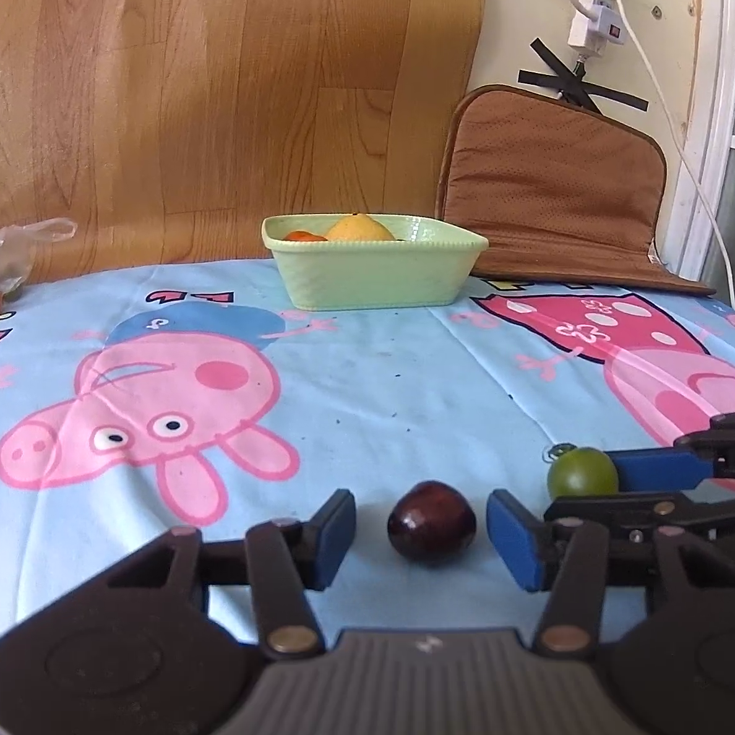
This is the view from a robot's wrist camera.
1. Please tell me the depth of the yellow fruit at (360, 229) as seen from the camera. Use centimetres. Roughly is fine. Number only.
33
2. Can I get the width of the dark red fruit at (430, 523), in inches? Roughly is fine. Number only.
1
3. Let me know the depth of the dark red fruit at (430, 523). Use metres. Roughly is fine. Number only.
0.14
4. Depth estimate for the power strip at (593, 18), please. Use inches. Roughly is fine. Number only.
15
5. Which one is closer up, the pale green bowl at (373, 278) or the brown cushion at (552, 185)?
pale green bowl
